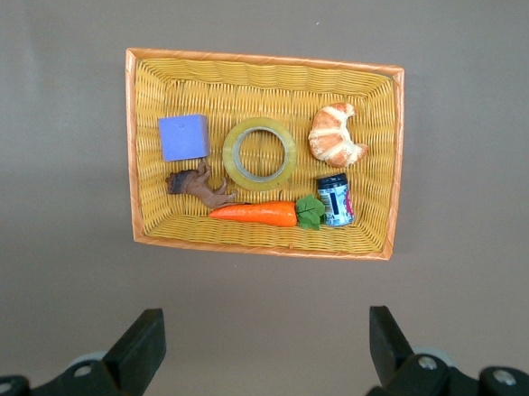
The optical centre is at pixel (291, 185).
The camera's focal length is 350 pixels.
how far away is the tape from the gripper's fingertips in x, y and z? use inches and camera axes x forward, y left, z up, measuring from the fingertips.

(14.7, 1.7, 2.5)

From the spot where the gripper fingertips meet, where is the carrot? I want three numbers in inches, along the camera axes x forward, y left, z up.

(14.9, 0.4, 0.7)

